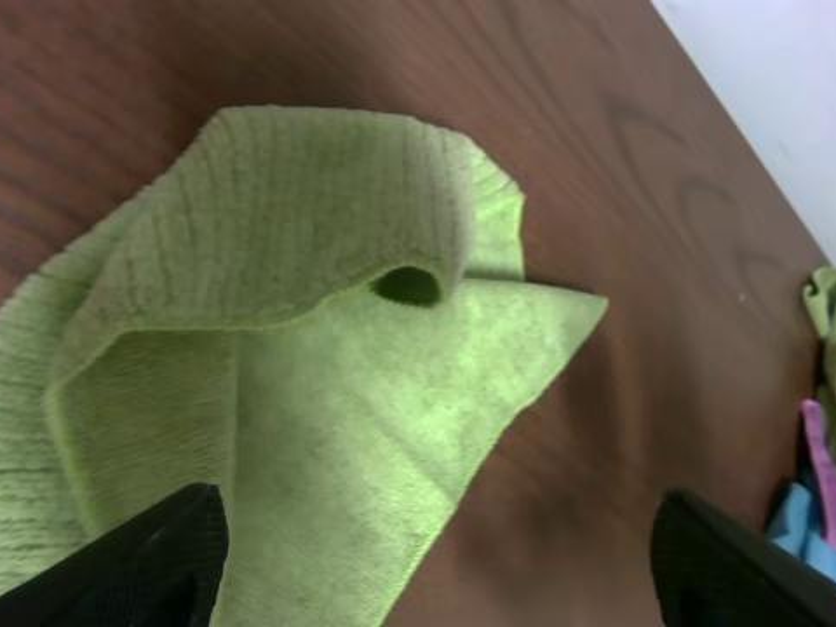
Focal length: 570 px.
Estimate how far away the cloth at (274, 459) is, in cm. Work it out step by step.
Actual size ≈ 18.6 cm
Edges: (28, 277), (417, 565)
Apparent size = √((417 − 28)² + (565 − 277)²) = 484 px
Depth = focal length × actual size ÷ apparent size = 570 × 18.6 ÷ 484 = 21.9 cm
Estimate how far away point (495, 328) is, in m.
0.274
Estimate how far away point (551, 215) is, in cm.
31.8
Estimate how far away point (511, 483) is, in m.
0.291
